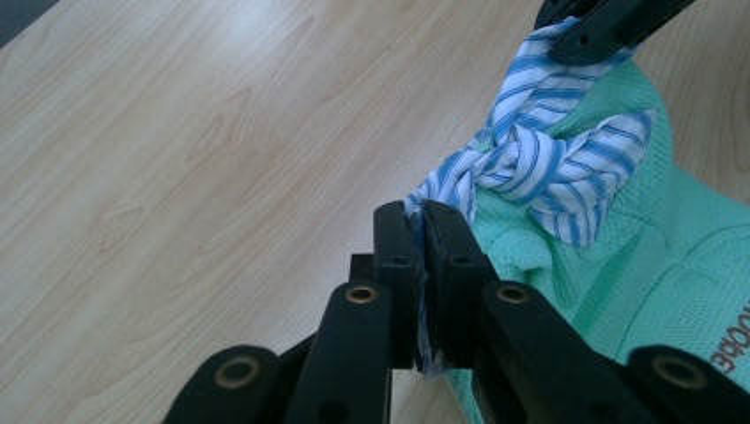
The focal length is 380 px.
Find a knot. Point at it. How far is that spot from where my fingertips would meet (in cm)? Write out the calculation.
Where the fingertips would meet: pixel (409, 234), depth ≈ 11.2 cm
Knot: pixel (531, 163), depth ≈ 10.0 cm
Forward = object depth − fingertip depth = 10.0 − 11.2 = -1.2 cm
Right of the fingertips ≈ 3.1 cm
Down from the fingertips ≈ -1.9 cm
Straight-line distance = √(forward² + right² + down²) = √((-1.2)² + 3.1² + (-1.9)²) = 3.8 cm
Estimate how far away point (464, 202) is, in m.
0.10
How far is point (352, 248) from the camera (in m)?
0.20
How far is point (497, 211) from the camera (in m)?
0.11
